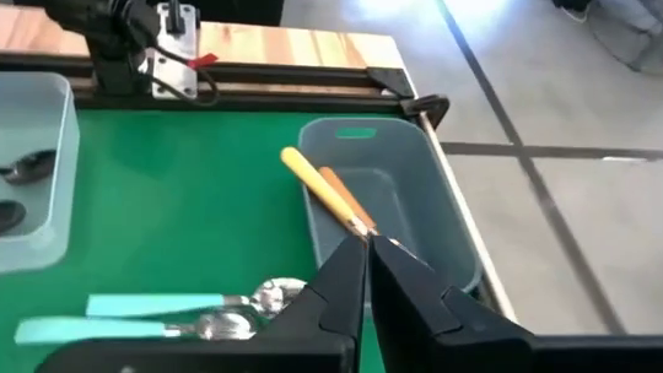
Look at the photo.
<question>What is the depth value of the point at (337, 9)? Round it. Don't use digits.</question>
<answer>Two hundred twenty-four centimetres.</answer>
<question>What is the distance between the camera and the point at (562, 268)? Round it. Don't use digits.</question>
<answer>One hundred fifty-one centimetres.</answer>
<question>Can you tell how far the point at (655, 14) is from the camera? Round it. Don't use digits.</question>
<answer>Two hundred sixty-four centimetres.</answer>
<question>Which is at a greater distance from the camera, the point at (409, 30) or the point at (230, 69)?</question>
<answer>The point at (409, 30).</answer>
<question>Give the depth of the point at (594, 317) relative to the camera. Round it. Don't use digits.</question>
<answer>One hundred forty-two centimetres.</answer>
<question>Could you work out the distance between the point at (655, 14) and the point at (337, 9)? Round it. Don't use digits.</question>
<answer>Two hundred nineteen centimetres.</answer>
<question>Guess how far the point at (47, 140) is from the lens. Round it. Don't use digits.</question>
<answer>Forty-two centimetres.</answer>
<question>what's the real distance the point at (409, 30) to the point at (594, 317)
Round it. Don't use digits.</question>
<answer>One hundred sixty-nine centimetres.</answer>
